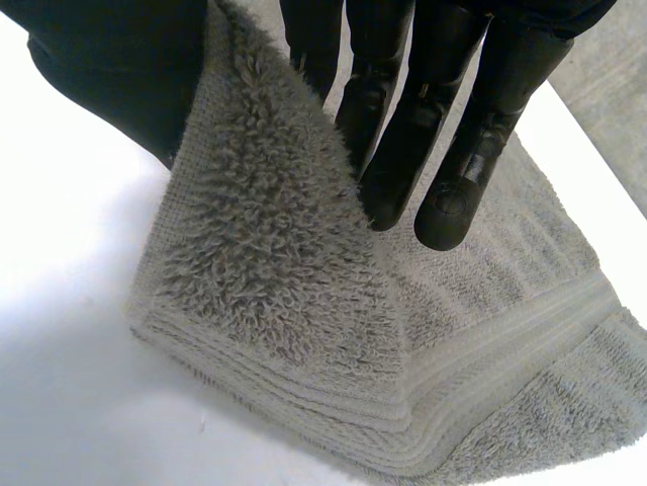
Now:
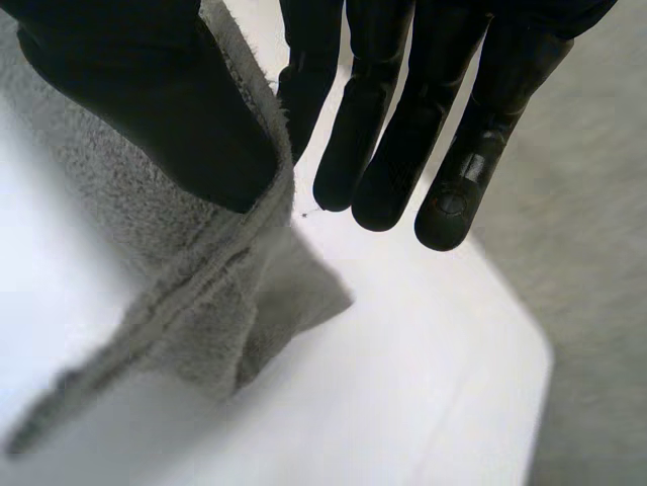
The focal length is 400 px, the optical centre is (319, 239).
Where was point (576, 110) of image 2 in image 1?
out of view
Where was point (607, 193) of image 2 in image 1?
out of view
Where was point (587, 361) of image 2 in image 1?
out of view
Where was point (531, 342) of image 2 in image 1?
out of view
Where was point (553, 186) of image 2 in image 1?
out of view
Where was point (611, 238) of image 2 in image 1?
out of view
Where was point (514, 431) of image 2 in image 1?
out of view
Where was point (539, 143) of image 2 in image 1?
out of view
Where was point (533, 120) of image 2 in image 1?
out of view
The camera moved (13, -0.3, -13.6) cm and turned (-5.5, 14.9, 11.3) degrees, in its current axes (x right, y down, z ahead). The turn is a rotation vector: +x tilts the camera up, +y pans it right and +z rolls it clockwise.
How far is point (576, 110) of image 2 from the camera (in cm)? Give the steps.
In image 1: out of view, so can't triangulate
Depth by eye ≈ 58.7 cm
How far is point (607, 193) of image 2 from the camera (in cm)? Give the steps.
In image 1: out of view, so can't triangulate
Depth by eye ≈ 59.6 cm
